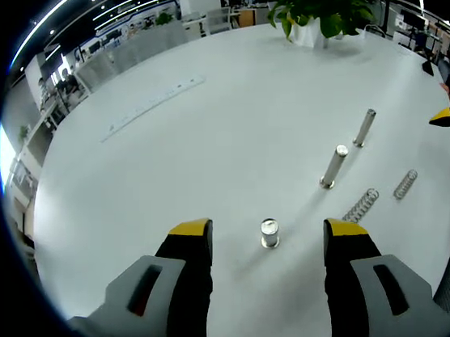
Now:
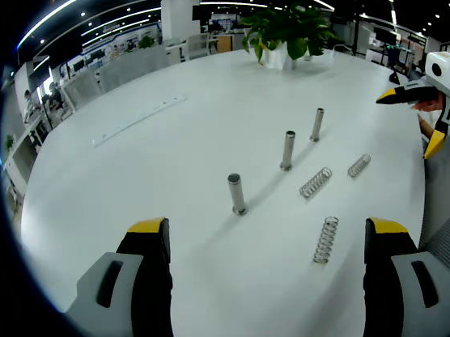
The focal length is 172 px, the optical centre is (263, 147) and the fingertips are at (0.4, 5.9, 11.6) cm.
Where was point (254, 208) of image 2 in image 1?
[289, 240]
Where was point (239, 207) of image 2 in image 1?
[270, 240]
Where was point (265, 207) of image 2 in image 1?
[303, 237]
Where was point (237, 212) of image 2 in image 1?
[268, 246]
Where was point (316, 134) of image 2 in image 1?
[361, 140]
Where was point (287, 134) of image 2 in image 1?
[336, 154]
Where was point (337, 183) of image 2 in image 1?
[383, 206]
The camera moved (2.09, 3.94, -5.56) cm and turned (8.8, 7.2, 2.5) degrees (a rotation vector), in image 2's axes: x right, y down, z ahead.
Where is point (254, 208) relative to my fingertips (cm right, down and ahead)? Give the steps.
Match in image 1: (289, 240)
Lens distortion: too large to triangulate
Depth ~ 19.1 cm
Right of the camera ~ -1.0 cm
Down from the camera ~ 7.1 cm
Offset = (right, down, depth) - fingertips = (-1.0, 7.1, 19.1) - (0.4, 5.9, 11.6) = (-1.4, 1.2, 7.5) cm
Would closing now pinch that exact spot? no
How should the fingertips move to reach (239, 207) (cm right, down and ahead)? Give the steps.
Match in image 1: (270, 240)
Lens distortion: too large to triangulate
Depth ~ 17.3 cm
Right of the camera ~ -2.6 cm
Down from the camera ~ 6.3 cm
Offset = (right, down, depth) - fingertips = (-2.6, 6.3, 17.3) - (0.4, 5.9, 11.6) = (-3.0, 0.4, 5.7) cm
Would closing now pinch that exact spot? no
